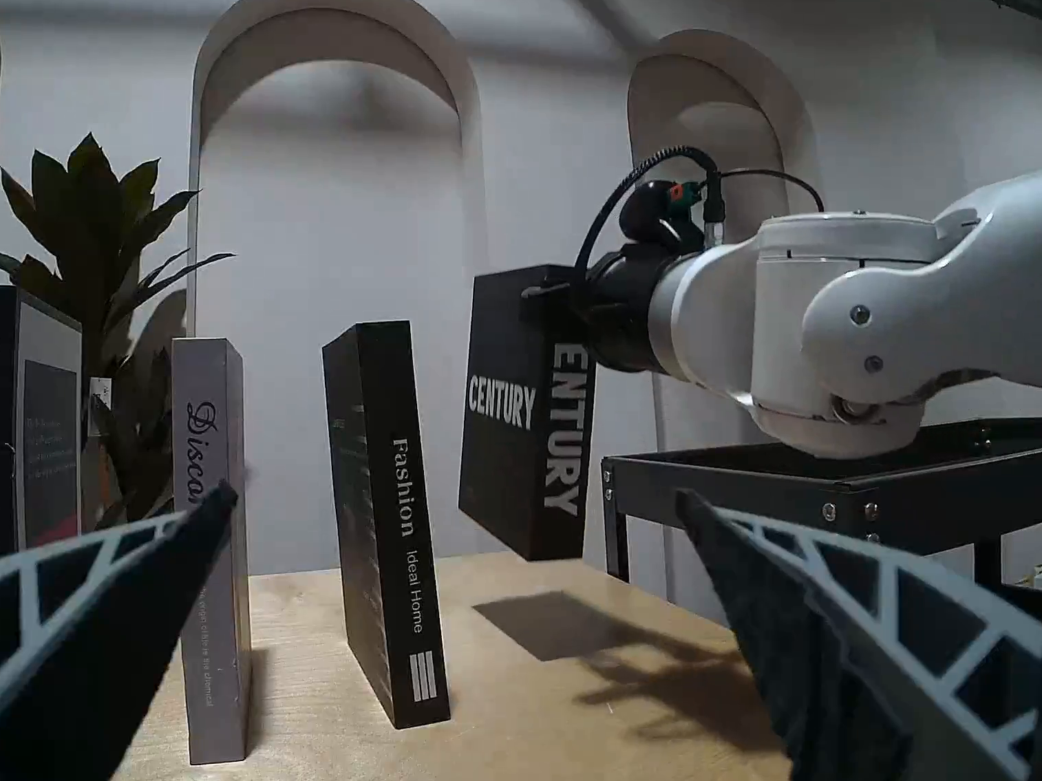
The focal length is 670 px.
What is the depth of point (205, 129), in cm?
187.9
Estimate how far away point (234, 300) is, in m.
1.839
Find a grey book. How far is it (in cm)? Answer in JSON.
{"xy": [205, 362], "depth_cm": 37.2}
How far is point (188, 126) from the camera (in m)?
1.673
